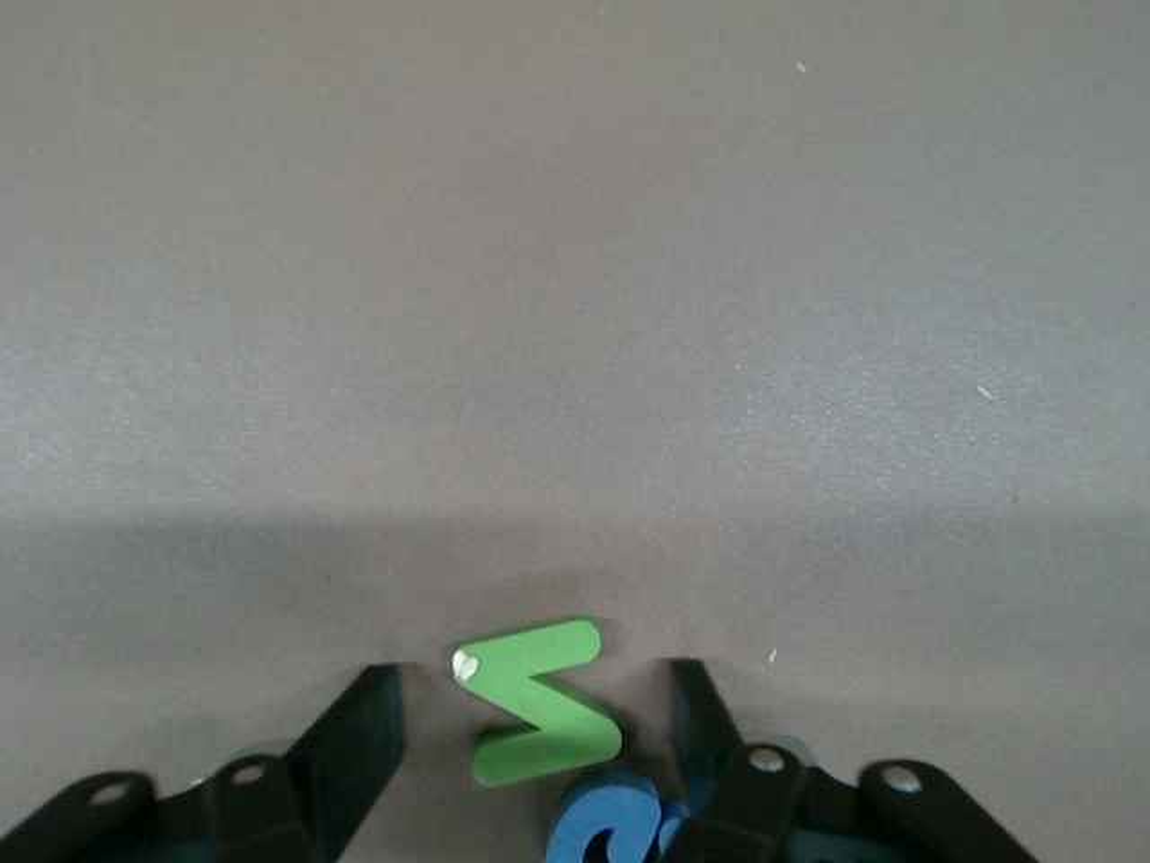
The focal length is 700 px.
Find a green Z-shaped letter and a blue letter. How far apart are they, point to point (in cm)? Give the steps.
Green Z-shaped letter: pixel (539, 705), depth ~ 14.5 cm
Blue letter: pixel (610, 824), depth ~ 14.3 cm
Difference in the image plane ~ 2.8 cm
Depth difference = 14.5 - 14.3 = 0.2 cm
Total distance = sqrt(difference in the image plane**2 + depth difference**2) = sqrt(2.8**2 + 0.2**2) = 2.8 cm
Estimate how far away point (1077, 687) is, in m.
0.153
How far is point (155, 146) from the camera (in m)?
0.164
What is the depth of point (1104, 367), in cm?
16.0
